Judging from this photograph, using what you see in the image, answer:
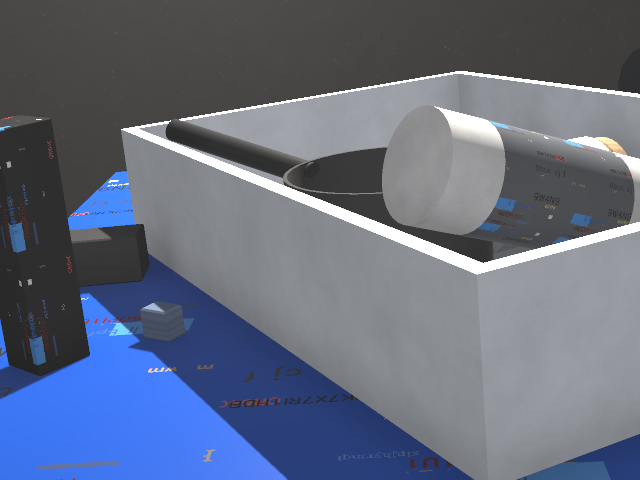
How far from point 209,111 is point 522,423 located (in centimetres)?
285.5

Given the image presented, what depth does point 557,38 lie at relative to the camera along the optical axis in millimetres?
3510

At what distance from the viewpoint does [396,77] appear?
3435mm

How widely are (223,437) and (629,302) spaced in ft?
0.830

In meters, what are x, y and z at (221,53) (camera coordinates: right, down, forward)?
(-0.303, -0.573, 3.305)

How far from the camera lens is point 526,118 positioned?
1.108 m

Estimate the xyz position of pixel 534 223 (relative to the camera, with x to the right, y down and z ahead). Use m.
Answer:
(0.136, -0.010, 0.682)

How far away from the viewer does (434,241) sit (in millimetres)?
816

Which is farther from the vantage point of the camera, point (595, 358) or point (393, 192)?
point (393, 192)

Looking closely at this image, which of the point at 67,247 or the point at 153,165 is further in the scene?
the point at 153,165

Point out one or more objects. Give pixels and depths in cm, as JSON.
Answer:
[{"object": "box", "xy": [36, 253], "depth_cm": 76.1}]

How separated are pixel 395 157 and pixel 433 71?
282.3cm

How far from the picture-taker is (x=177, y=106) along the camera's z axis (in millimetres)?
3320

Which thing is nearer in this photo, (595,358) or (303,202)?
(595,358)

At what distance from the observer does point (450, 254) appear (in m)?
0.569

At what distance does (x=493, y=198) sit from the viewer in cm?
65.8

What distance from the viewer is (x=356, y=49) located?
338.6 cm

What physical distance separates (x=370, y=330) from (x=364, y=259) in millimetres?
45
